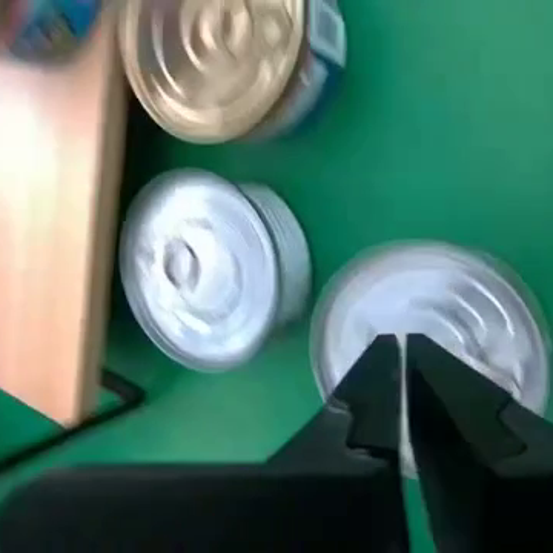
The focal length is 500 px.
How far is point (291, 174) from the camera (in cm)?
22.9
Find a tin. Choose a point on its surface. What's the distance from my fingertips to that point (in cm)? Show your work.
Where the fingertips would meet: at (395, 363), depth ≈ 10.9 cm
Tin: at (212, 248), depth ≈ 21.8 cm
Ahead = object depth - fingertip depth = 21.8 - 10.9 = 10.9 cm
Right of the fingertips ≈ -6.8 cm
Down from the fingertips ≈ -3.1 cm
Total distance = √(ahead² + right² + down²) = √(10.9² + (-6.8)² + (-3.1)²) = 13.2 cm
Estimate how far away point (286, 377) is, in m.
0.245
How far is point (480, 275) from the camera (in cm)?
17.6
